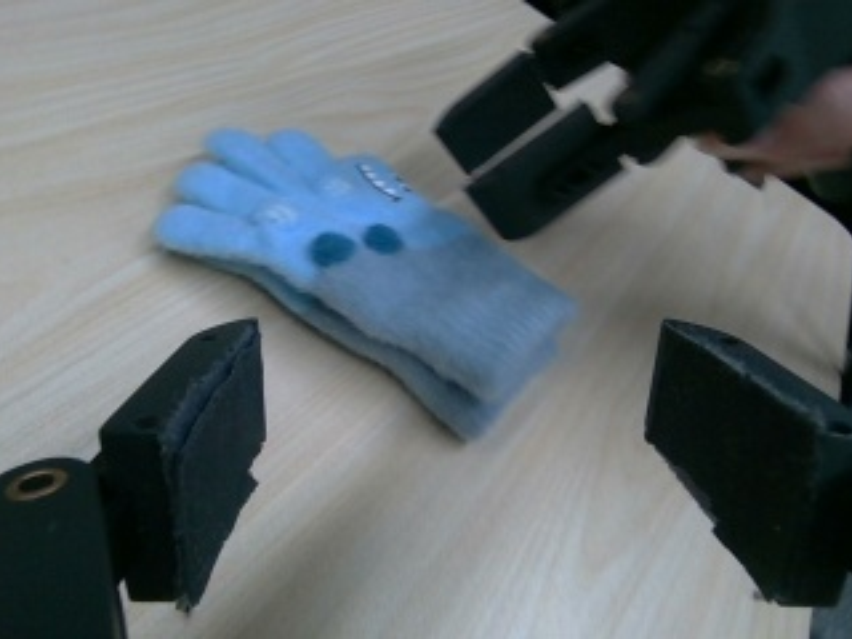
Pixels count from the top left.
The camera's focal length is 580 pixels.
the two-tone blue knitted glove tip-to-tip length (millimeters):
132
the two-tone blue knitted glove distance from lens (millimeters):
182
